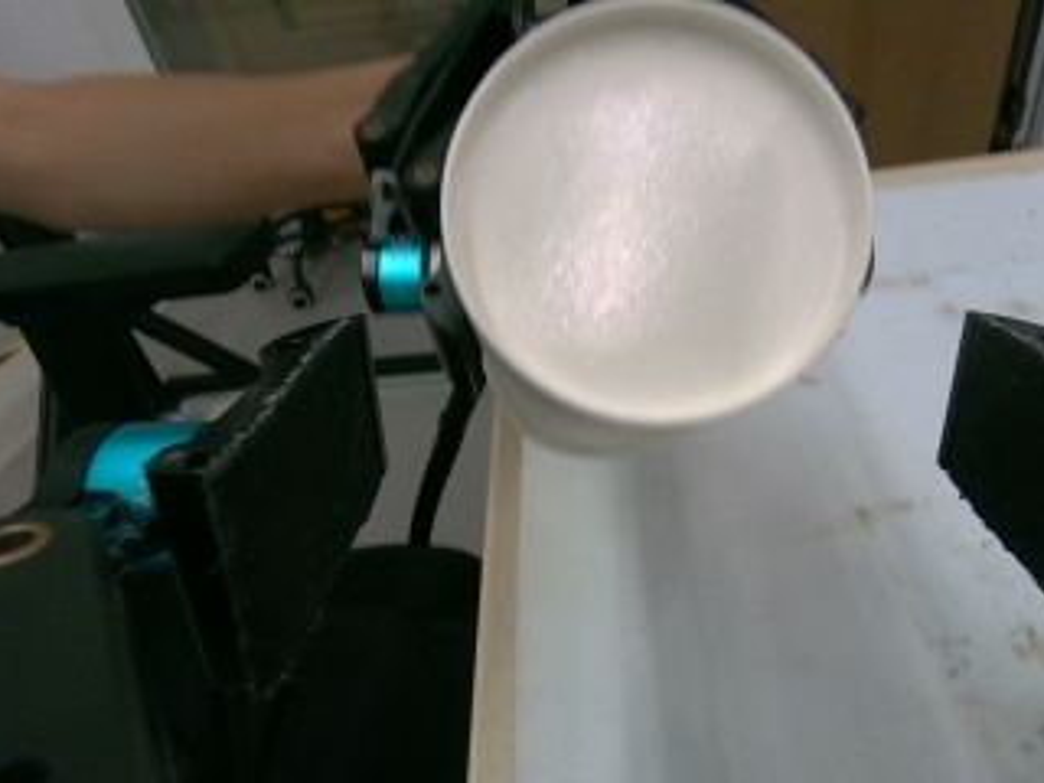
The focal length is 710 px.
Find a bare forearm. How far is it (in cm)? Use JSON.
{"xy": [109, 151], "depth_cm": 36.1}
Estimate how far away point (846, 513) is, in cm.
28.9
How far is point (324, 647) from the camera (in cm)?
39.2
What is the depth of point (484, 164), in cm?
11.8
